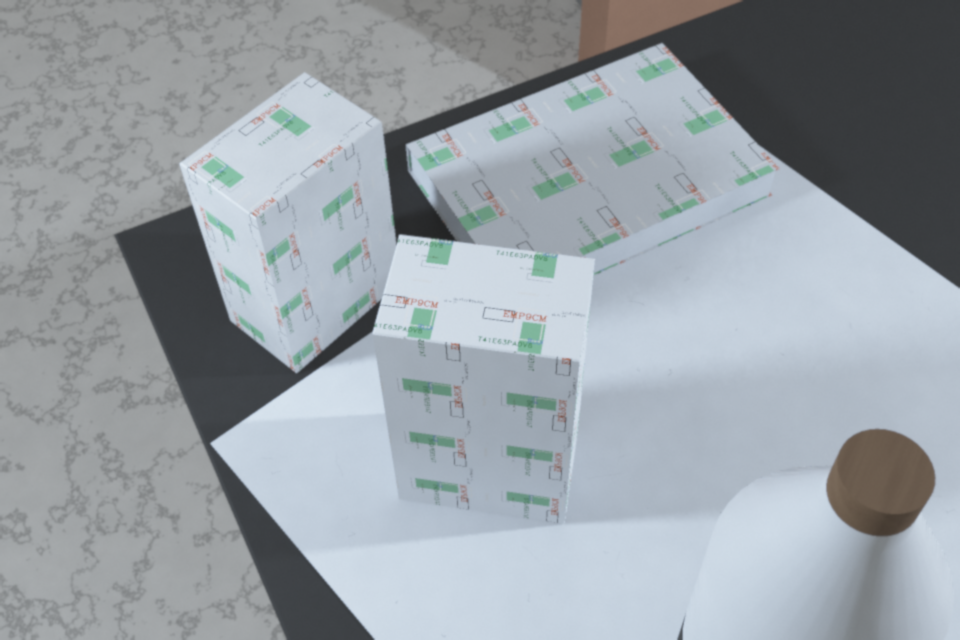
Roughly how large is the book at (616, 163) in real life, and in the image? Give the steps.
Actual size ≈ 22.1 cm
Opposite edges: (449, 230), (732, 118)
Apparent size = sqrt((732 - 449)^2 + (230 - 118)^2) = 304 px
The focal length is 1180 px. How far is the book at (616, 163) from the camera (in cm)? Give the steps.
Distance from the camera = focal length * actual size / apparent size = 1180 * 22.1 / 304 = 85.8 cm
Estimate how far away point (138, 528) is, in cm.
173.9
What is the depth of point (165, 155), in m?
2.177
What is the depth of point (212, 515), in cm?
174.9
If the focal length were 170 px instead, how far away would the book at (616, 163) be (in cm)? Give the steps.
Distance from the camera = focal length * actual size / apparent size = 170 * 22.1 / 304 = 12.4 cm
